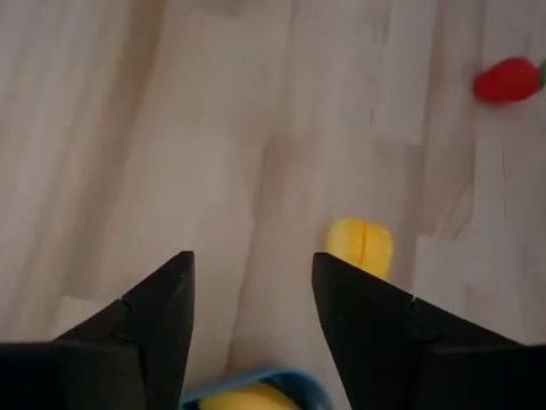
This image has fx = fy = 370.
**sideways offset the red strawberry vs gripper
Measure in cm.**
Right 24.1 centimeters

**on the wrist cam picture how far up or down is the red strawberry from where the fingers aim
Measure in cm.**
Up 5.3 centimeters

